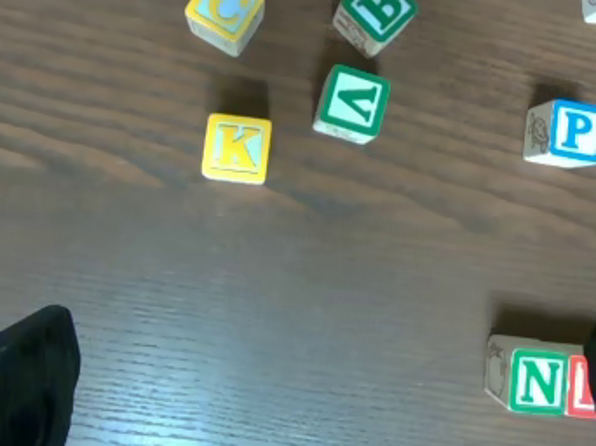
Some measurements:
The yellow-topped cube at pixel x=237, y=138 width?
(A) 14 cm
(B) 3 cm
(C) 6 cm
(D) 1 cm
B
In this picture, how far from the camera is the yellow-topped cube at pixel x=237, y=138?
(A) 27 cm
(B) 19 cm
A
